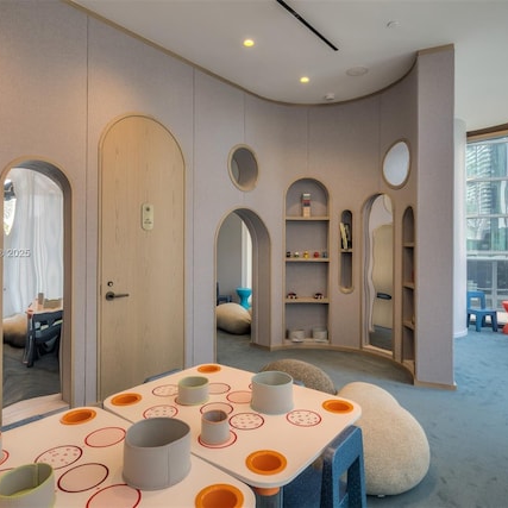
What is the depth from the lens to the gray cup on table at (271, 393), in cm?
150.7
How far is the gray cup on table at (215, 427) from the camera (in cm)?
126.7
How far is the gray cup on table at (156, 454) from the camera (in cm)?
103.3
